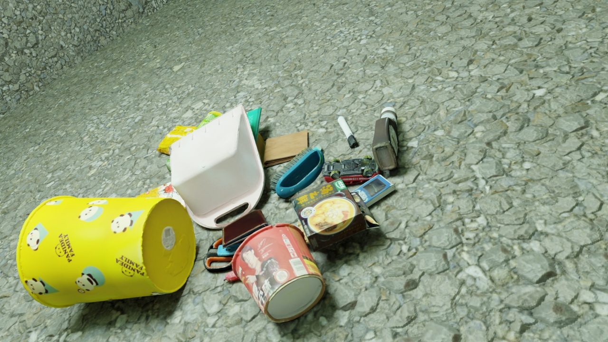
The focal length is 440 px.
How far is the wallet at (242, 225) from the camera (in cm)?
88.1
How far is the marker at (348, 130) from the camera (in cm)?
105.1
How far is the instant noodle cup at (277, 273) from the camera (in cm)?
72.0
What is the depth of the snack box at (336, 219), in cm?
78.5
